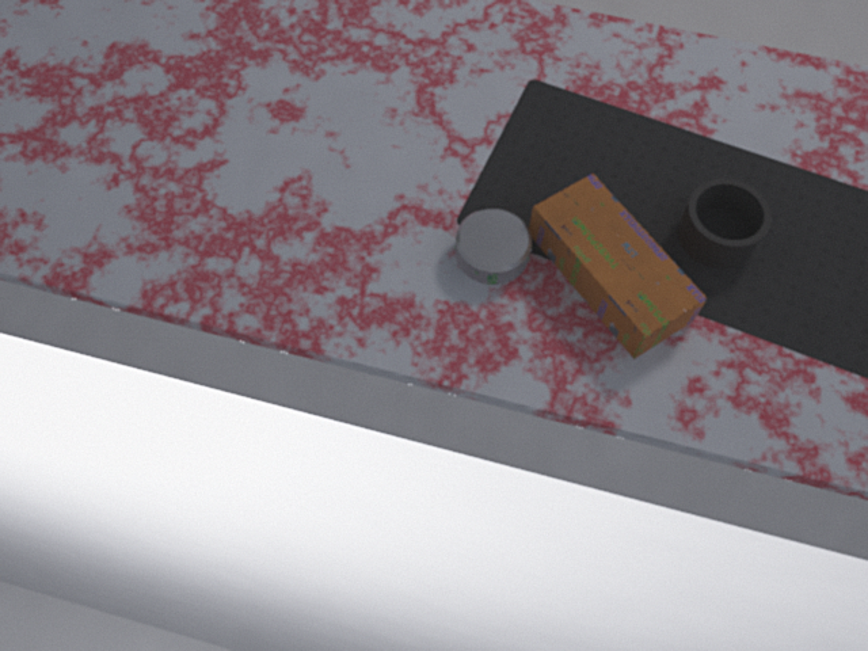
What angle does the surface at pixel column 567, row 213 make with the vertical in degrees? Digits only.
90
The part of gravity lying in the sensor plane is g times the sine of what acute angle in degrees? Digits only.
27
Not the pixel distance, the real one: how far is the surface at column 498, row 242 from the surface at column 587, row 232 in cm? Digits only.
9.8
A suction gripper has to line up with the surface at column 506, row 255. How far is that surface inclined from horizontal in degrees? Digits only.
0
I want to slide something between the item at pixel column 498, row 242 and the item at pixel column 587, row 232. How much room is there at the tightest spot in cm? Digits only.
0.9
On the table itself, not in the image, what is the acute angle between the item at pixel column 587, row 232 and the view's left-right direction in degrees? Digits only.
57
